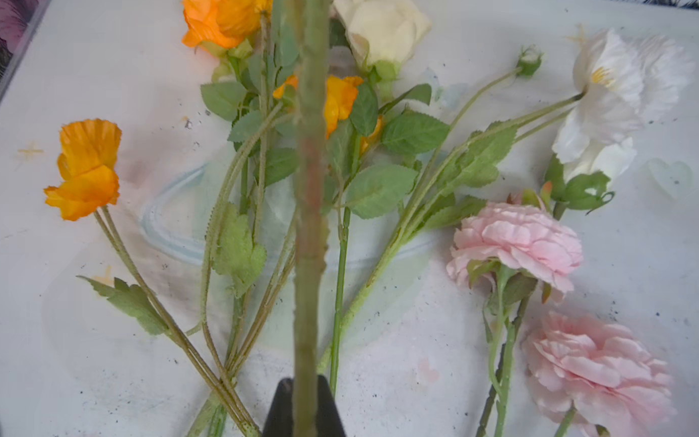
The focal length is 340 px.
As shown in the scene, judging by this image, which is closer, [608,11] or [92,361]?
[92,361]

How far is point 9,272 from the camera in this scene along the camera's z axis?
0.770 ft

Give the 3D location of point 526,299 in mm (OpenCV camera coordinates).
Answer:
(123, 53, 263)

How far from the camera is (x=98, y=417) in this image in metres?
0.220

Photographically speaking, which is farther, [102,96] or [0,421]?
[102,96]

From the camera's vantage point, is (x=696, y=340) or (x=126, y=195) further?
(x=696, y=340)

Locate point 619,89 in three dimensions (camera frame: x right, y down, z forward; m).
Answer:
(0.168, -0.076, 0.237)

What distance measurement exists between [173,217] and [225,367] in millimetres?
118

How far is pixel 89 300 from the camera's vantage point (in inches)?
9.36

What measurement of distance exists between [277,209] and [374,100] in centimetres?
11.2

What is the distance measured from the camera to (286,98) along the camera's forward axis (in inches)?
9.50

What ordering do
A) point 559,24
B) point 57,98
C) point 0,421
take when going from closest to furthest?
1. point 0,421
2. point 57,98
3. point 559,24

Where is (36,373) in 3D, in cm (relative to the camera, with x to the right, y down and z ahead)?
(-22.8, 10.6, 22.1)

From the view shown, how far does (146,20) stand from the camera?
0.308m

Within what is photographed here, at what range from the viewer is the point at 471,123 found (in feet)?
1.034

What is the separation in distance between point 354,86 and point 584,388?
22.8 centimetres

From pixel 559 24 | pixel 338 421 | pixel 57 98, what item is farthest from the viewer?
pixel 559 24

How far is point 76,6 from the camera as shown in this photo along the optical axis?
303mm

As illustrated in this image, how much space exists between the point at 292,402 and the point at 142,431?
0.214 meters

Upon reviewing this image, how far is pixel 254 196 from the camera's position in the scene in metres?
0.264

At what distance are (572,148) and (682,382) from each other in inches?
6.88

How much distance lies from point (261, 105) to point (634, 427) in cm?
29.8

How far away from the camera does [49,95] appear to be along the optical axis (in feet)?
0.902
